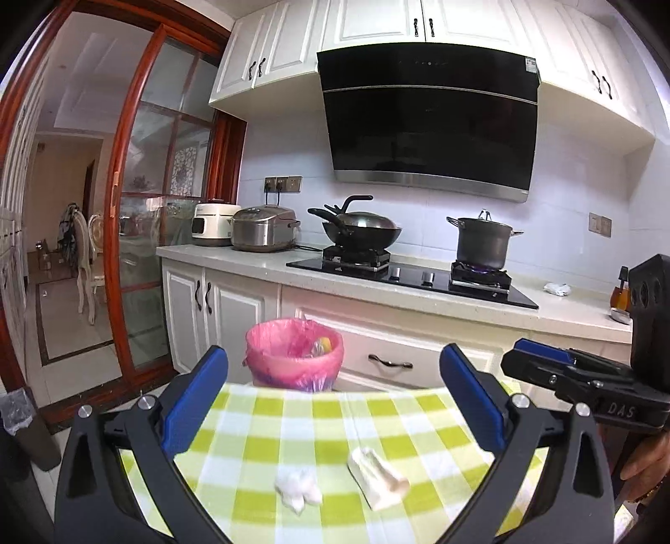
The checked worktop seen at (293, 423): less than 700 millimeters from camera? yes
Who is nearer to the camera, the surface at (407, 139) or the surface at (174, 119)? surface at (407, 139)
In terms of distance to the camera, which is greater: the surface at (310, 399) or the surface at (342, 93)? surface at (342, 93)
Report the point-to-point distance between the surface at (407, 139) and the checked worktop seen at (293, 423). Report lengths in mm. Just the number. 1038
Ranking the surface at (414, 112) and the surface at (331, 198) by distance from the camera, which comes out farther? surface at (331, 198)
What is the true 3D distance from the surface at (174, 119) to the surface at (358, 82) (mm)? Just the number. 1062
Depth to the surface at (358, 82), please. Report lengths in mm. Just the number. 833
